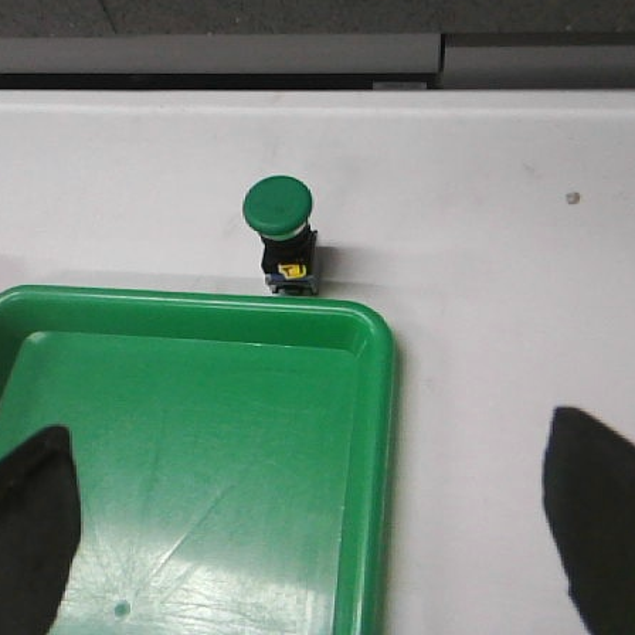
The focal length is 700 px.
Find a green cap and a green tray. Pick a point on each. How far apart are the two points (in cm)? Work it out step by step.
Green cap: at (277, 201), depth ≈ 37.3 cm
Green tray: at (227, 418), depth ≈ 39.5 cm
Gap in the image plane ≈ 12.4 cm
Depth gap = 39.5 - 37.3 = 2.2 cm
Total distance = sqrt(gap in the image plane^2 + depth gap^2) = sqrt(12.4^2 + 2.2^2) = 12.6 cm
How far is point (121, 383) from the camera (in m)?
0.41
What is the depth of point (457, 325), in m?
0.41
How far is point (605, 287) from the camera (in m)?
0.41
